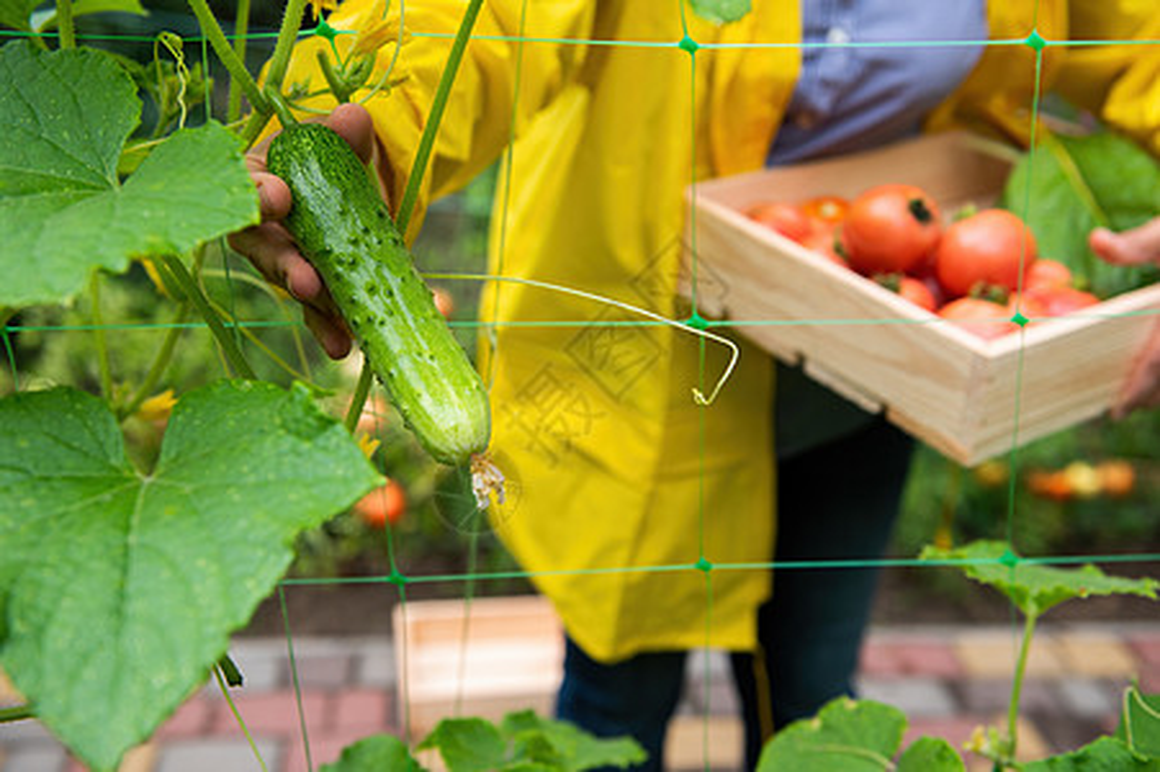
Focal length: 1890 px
Question: Wider than 0.02 m? I mean the cucumber on vine at (384, 297). Write 1 for yes and 0 for no.
Answer: 1

Question: Quick check: the red tomato at (891, 230) wider than 0.042 m? Write 1 for yes and 0 for no.
Answer: 1

Question: depth of the red tomato at (891, 230)
Measure in meters. Round it. Just the number.
Answer: 1.28

Question: How long is the cucumber on vine at (384, 297) please in meters? Round it. Just the number.
Answer: 0.20

